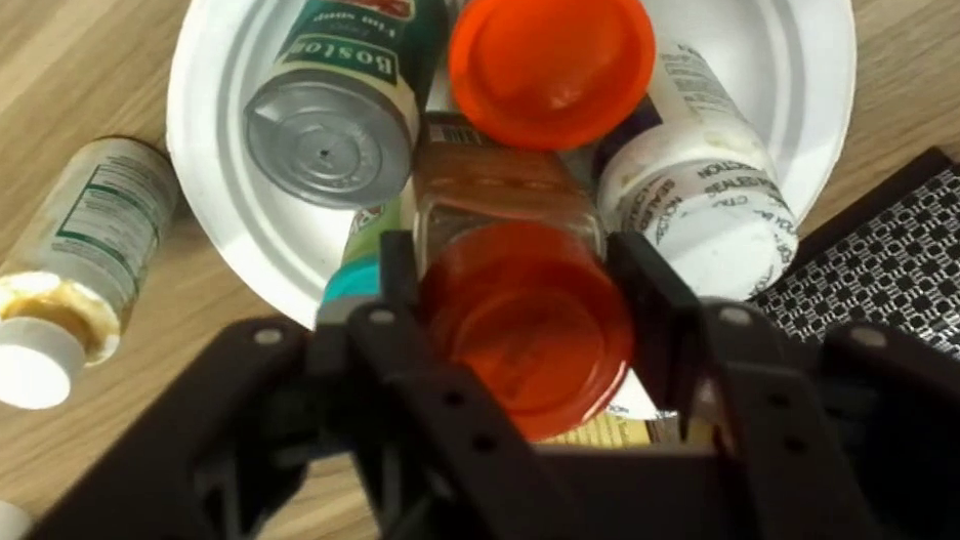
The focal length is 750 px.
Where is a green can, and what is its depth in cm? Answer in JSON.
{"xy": [364, 49], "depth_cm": 18.7}
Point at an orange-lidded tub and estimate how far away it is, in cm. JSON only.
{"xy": [553, 53], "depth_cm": 18.8}
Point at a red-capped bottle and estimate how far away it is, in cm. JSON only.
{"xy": [497, 185], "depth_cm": 17.7}
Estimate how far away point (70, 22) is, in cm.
25.0
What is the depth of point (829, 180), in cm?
27.2
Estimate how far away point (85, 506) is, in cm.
8.4
